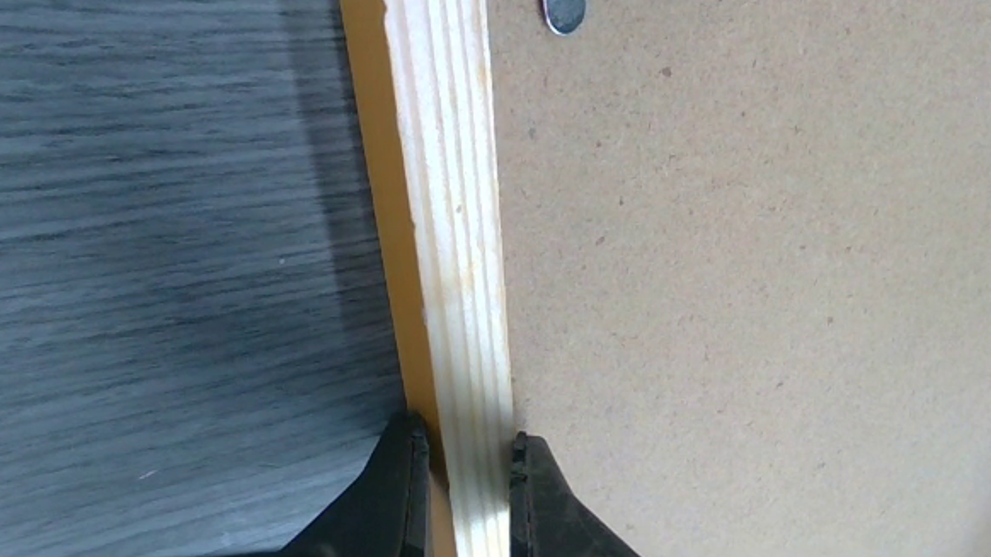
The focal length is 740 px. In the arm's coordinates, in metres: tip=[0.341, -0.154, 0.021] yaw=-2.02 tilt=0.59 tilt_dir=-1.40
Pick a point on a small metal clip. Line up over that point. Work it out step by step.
Small metal clip: pixel (559, 2)
Where the gripper would land: (481, 448)
Error right in the picture ≈ 0.016 m
Error up in the picture ≈ 0.081 m
Picture right, in the arm's axes = (cos(yaw), sin(yaw)) = (cos(-2.02), sin(-2.02)) = (-0.434, -0.901)
Picture up, in the arm's axes = (-sin(yaw), cos(yaw)) = (0.901, -0.434)
Move = error right × picture right + error up × picture up = 0.016 × (-0.434, -0.901) + 0.081 × (0.901, -0.434) = (0.066, -0.050) m
Goal = tip + move = (0.341, -0.154) + (0.066, -0.050) = (0.407, -0.204) m
Length of the move = √(0.066² + (-0.050)²) = 0.083 m
Lined up before moving (within 0.02 m)? 0.083 ≥ 0.02, so no
